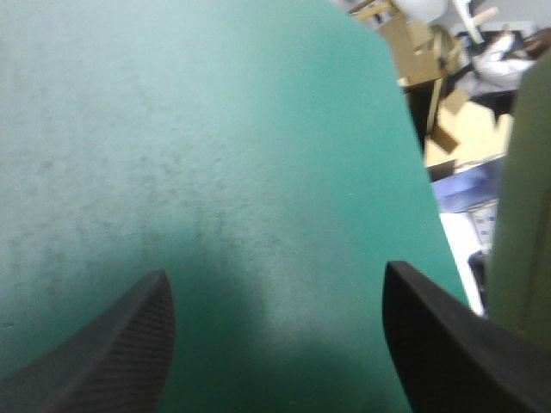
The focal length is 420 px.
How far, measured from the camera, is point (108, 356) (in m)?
0.078

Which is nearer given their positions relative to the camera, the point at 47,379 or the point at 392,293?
the point at 47,379

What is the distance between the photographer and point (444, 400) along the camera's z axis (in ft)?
0.272

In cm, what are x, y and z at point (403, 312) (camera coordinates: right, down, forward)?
(3.1, 3.1, 10.3)

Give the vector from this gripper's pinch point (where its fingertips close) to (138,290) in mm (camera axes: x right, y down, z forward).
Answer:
(-34, -6, -18)

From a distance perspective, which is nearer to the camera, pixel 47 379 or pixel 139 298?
pixel 47 379

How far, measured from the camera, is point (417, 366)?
0.316 feet

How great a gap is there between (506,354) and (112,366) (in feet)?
0.228

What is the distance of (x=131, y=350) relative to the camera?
0.089 m

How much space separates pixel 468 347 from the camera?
2.94 inches

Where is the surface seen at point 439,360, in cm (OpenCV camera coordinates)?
(3.3, 3.5, 8.5)

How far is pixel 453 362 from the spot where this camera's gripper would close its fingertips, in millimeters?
52

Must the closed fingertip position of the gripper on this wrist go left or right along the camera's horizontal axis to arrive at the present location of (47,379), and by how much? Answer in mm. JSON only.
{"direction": "left", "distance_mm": 37}

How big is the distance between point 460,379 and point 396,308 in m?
0.032

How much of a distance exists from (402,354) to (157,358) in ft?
0.196

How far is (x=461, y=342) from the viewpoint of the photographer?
0.251 ft

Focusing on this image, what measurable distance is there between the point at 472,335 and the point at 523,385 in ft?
0.056

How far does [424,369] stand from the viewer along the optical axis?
9.3 centimetres

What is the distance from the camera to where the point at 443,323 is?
0.274 feet

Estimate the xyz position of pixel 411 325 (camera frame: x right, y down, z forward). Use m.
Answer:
(0.032, 0.032, 0.098)

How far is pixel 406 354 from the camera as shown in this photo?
0.102 meters

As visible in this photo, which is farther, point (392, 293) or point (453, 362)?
point (392, 293)

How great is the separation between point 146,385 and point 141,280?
0.081 feet

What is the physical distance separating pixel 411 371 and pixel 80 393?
0.235 ft
